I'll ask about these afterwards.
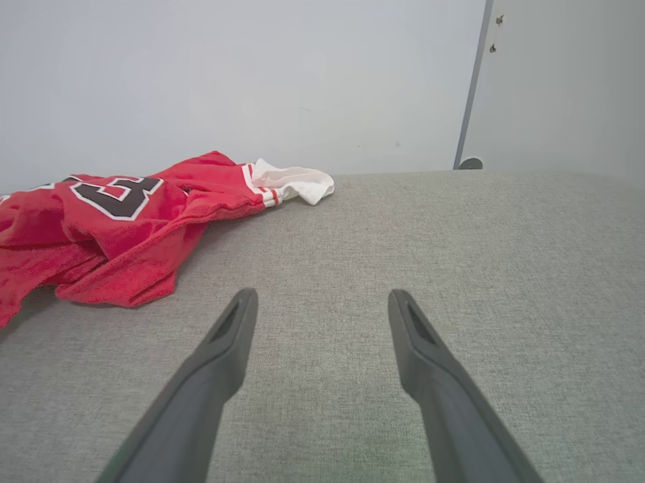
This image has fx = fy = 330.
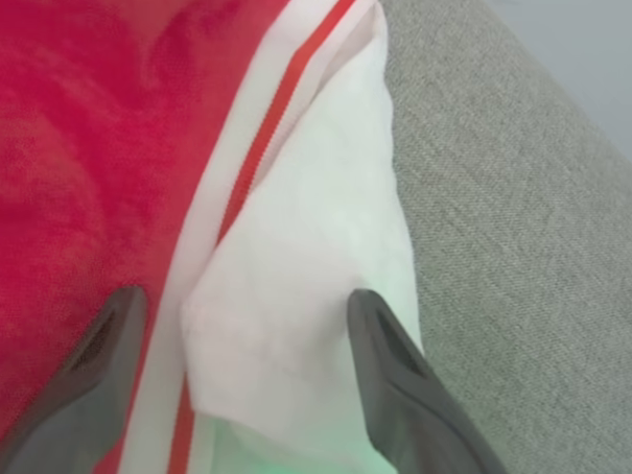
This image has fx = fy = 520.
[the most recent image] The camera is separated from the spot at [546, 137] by 192 millimetres.
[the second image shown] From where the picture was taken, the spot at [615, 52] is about 355 millimetres away.
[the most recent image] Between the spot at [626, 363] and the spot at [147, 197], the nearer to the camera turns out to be the spot at [147, 197].
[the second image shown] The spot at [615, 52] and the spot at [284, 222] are 336 millimetres apart.
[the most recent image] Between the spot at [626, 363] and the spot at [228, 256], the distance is 148 millimetres.
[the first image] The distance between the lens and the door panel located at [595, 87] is 512 millimetres.
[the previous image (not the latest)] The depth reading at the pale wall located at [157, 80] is 495 millimetres.
